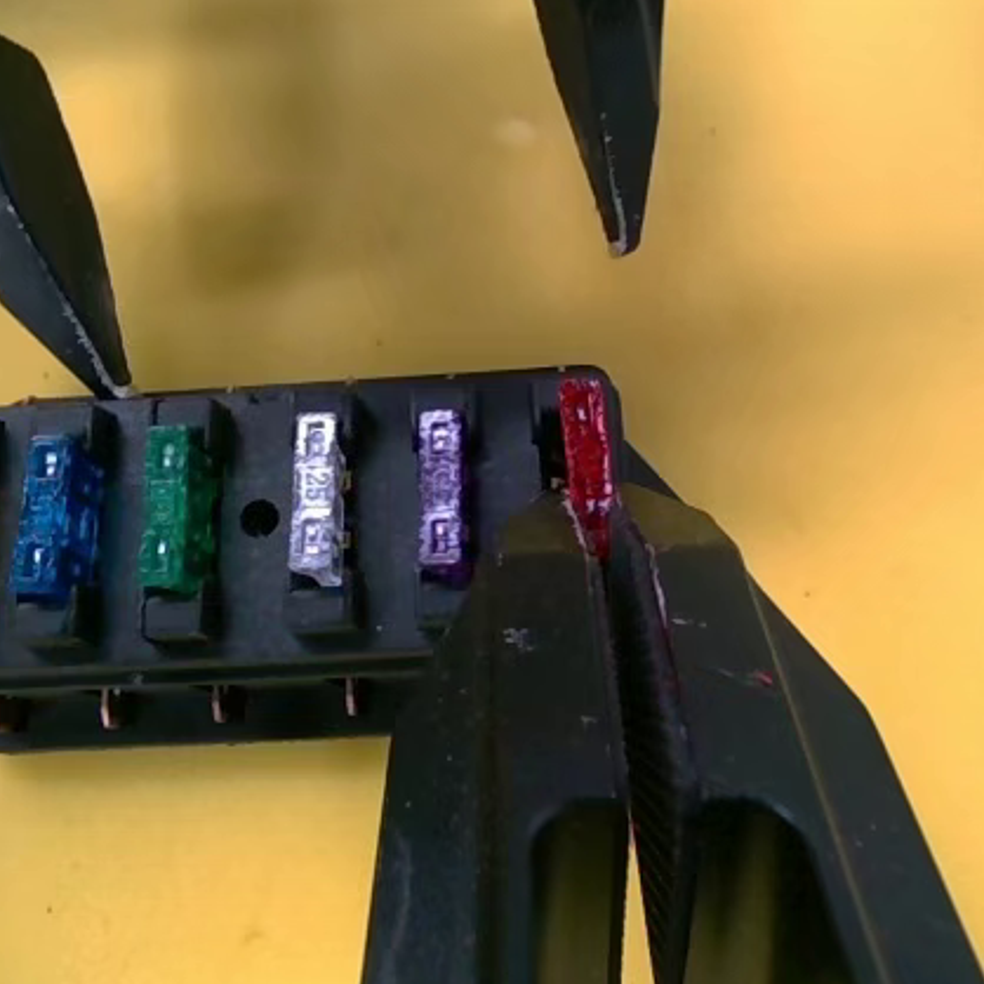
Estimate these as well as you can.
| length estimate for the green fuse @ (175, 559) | 19 millimeters |
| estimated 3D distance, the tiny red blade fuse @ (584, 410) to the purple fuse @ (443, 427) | 17 millimeters |
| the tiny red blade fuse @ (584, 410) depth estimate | 107 millimeters |
